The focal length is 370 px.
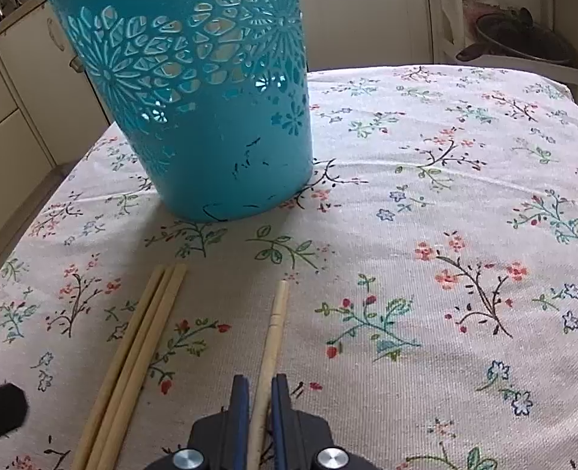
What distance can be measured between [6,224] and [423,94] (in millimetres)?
1432

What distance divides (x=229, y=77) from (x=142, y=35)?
4.3cm

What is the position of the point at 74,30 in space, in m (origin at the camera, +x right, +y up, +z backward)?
(-0.095, 0.101, -0.132)

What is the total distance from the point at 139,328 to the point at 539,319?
17.6 centimetres

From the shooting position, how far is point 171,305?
0.16 meters

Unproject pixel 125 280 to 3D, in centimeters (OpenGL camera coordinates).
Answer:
(-8.9, -2.2, -18.6)

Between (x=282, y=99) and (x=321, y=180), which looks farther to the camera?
(x=321, y=180)

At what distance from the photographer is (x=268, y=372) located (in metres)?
0.13

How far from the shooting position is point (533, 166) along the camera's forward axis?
20.4 cm

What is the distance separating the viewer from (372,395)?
117 millimetres

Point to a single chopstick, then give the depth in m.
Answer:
(271, 340), 0.139 m

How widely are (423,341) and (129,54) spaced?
0.17 m

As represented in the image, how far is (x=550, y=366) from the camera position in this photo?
0.356ft

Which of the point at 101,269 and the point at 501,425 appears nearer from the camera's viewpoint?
the point at 501,425

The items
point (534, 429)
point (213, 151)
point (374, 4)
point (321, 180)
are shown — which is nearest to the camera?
point (534, 429)

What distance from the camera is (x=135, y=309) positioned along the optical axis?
168 mm

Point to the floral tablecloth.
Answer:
(473,232)

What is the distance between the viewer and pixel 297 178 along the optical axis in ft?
0.70

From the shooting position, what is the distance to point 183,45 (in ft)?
0.45

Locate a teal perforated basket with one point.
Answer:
[201,70]
